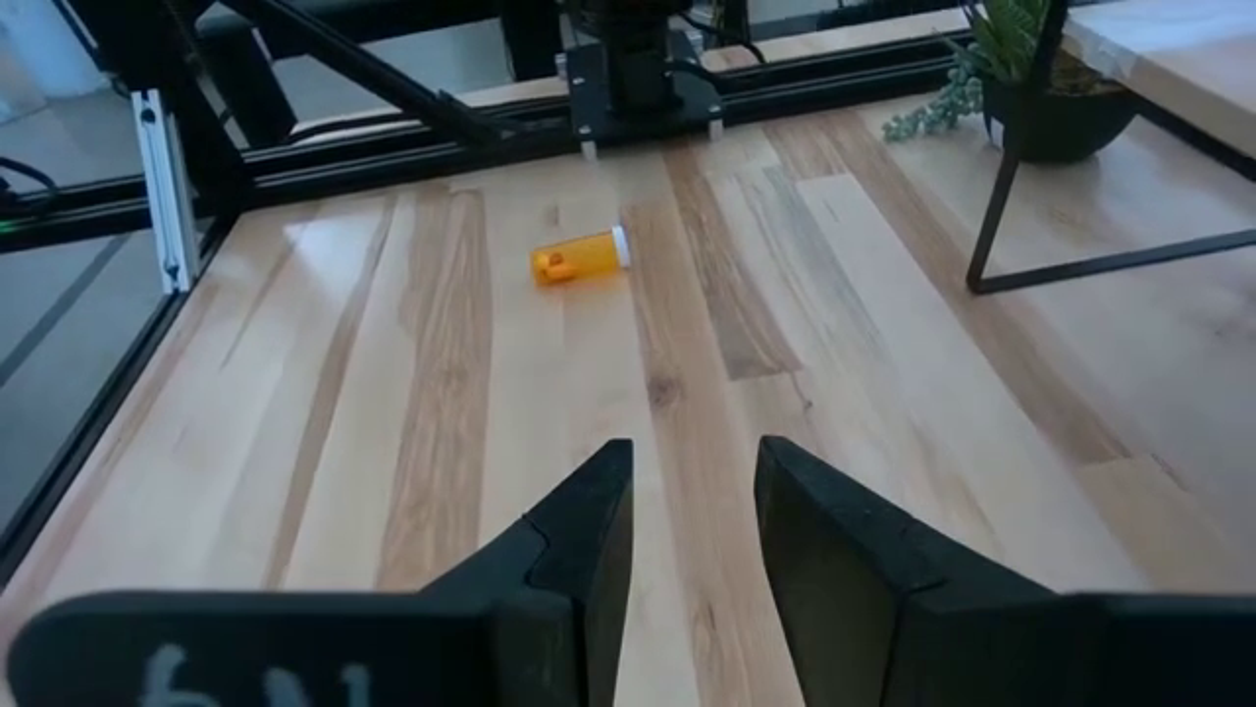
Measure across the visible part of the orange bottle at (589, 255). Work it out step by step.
Actual size: about 6.4 cm
Opposite edges: (532, 272), (627, 245)
Size in the image = sqrt((627 - 532)^2 + (272 - 245)^2) = 99 px
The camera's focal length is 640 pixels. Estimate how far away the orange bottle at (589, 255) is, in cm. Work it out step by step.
Depth = focal length * actual size / size in the image = 640 * 6.4 / 99 = 41.4 cm
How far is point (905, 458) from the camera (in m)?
0.29
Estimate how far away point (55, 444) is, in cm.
37.2
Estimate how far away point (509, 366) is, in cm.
37.1
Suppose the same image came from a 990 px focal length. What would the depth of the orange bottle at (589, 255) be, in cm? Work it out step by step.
Depth = focal length * actual size / size in the image = 990 * 6.4 / 99 = 64.0 cm
